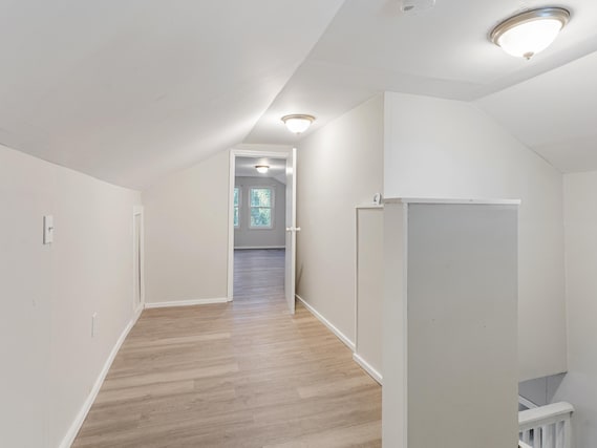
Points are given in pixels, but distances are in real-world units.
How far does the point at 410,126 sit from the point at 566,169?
1.65 m

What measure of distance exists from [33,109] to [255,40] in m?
0.80

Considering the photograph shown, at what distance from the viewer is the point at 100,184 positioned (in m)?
2.19

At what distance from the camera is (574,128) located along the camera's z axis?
2.35m

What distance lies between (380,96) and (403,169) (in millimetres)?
583

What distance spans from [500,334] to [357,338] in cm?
140

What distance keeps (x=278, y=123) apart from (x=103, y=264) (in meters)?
2.02

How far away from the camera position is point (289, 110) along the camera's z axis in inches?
112

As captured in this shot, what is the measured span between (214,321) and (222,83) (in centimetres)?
263

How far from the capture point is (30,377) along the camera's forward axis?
1.25 m

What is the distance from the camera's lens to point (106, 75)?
0.93 m

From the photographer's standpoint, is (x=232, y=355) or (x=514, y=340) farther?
(x=232, y=355)

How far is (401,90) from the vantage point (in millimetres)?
2361

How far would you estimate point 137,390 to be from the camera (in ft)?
7.03

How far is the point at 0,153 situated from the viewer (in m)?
1.03

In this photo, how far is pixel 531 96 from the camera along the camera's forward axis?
229 centimetres

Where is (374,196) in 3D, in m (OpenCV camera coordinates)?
(0.58, -0.21, 2.46)

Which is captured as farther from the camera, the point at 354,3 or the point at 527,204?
the point at 527,204

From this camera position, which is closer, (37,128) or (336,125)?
(37,128)

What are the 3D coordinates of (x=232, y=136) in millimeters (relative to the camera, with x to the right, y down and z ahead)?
(-680, -898, 3305)

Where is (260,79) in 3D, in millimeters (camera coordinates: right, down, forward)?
(-212, -817, 1807)

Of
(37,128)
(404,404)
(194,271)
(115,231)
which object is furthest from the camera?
(194,271)

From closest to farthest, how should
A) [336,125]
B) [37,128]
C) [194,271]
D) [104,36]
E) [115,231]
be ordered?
1. [104,36]
2. [37,128]
3. [115,231]
4. [336,125]
5. [194,271]
